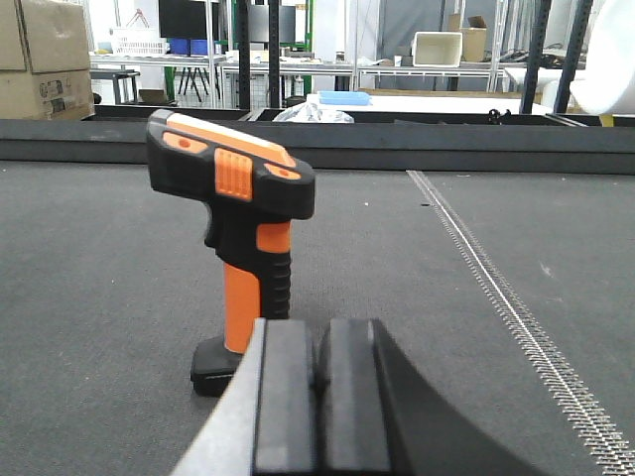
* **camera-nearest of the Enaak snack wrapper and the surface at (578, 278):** not in this picture
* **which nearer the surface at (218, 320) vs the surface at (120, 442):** the surface at (120, 442)
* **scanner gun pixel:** (235, 249)
